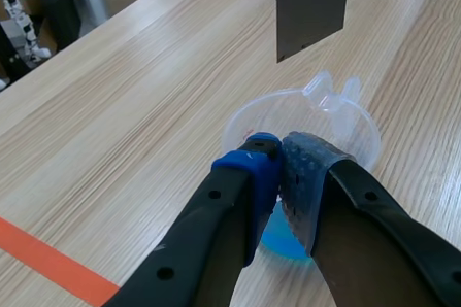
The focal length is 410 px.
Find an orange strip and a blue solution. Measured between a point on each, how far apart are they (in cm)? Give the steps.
Orange strip: at (63, 270), depth ≈ 29.3 cm
Blue solution: at (281, 242), depth ≈ 26.3 cm
Offset in the image plane ≈ 15.7 cm
Depth offset = 29.3 - 26.3 = 3.0 cm
Distance = √(offset in the image plane² + depth offset²) = √(15.7² + 3.0²) = 16.0 cm
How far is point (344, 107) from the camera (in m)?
0.266
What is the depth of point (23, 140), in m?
0.409
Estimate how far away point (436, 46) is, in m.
0.454
